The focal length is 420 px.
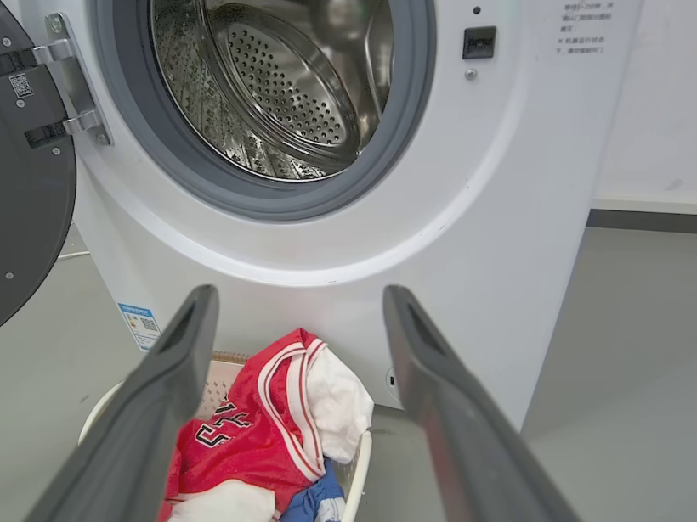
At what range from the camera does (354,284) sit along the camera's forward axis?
18.65 inches

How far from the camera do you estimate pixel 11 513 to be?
1.646 feet

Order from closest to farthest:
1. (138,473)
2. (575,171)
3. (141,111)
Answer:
(138,473)
(575,171)
(141,111)

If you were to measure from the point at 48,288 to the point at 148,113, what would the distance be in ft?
2.446

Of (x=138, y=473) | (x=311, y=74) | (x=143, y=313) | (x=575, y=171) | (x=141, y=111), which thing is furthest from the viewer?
(x=311, y=74)

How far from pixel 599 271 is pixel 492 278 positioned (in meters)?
0.557

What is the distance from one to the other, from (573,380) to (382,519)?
35.8cm

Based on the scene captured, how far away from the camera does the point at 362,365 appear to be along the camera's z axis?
21.73 inches

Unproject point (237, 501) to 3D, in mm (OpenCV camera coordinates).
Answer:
(-118, 256, 424)

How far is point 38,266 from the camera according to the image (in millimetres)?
450

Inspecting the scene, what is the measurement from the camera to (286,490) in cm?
45.8

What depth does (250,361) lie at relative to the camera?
1.667 feet

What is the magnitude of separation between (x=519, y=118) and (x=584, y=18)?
0.236 ft

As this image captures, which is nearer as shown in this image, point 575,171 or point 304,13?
point 575,171

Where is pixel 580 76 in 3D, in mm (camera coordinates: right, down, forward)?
(159, -128, 313)

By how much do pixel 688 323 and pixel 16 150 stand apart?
0.986 m

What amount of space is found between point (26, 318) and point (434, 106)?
97.3 centimetres

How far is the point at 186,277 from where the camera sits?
1.787 feet

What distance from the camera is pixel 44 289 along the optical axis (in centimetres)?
93.8

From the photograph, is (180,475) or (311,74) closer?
(180,475)

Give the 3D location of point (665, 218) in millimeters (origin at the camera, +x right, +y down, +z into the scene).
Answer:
(649, -87, 942)

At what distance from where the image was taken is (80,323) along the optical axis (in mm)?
829

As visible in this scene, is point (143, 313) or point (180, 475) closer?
point (180, 475)
